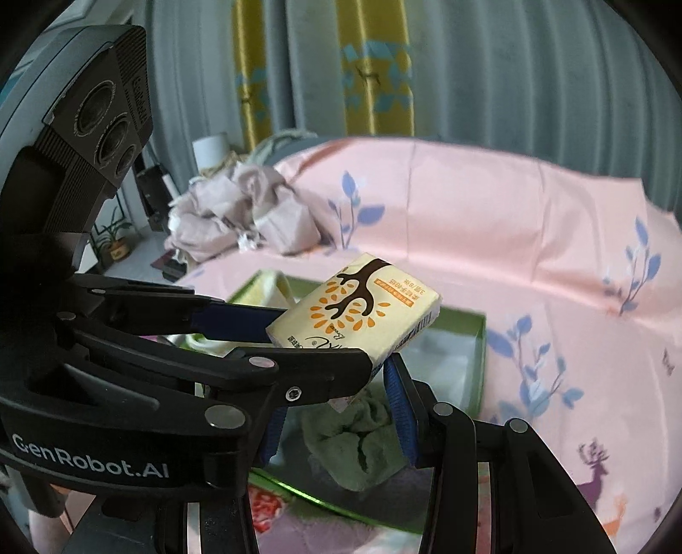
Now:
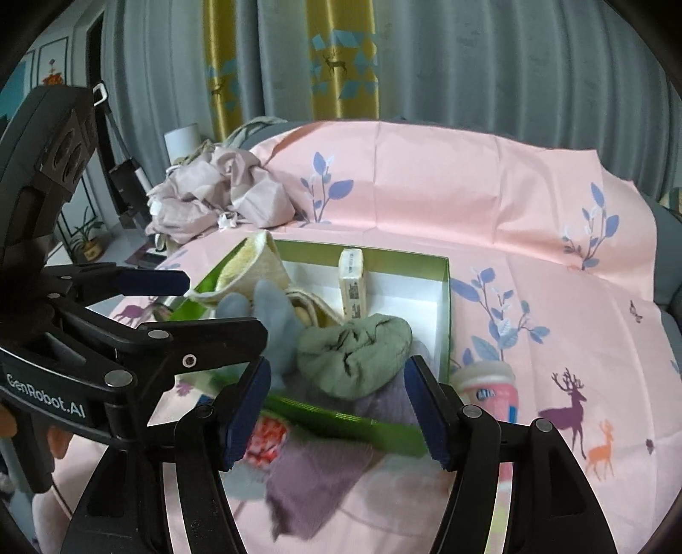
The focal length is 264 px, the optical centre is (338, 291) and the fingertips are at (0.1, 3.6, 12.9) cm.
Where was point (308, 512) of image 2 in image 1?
out of view
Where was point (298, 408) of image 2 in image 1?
[297, 494]
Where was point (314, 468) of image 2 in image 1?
[305, 545]
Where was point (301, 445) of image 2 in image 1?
[295, 522]
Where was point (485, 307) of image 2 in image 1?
[519, 365]
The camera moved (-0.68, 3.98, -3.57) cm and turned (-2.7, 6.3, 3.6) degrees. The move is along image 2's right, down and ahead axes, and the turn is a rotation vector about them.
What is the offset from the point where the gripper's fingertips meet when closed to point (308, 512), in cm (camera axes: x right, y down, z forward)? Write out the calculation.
Match in image 1: out of view, so can't triangulate
Depth by eye ≈ 13.7 cm
Right of the camera ≈ -2.1 cm
Down from the camera ≈ 15.6 cm
From the fingertips = (right, down, depth) − fingertips = (-2.1, 15.6, 13.7) − (0.1, 3.6, 12.9) = (-2.2, 12.0, 0.8) cm
Would closing now pinch that exact spot? no
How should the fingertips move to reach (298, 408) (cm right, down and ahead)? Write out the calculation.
Match in image 1: (297, 494)
Lens distortion: too large to triangulate
Depth by eye ≈ 16.2 cm
Right of the camera ≈ -2.6 cm
Down from the camera ≈ 7.7 cm
From the fingertips = (right, down, depth) − fingertips = (-2.6, 7.7, 16.2) − (0.1, 3.6, 12.9) = (-2.7, 4.1, 3.3) cm
Would closing now pinch that exact spot? no
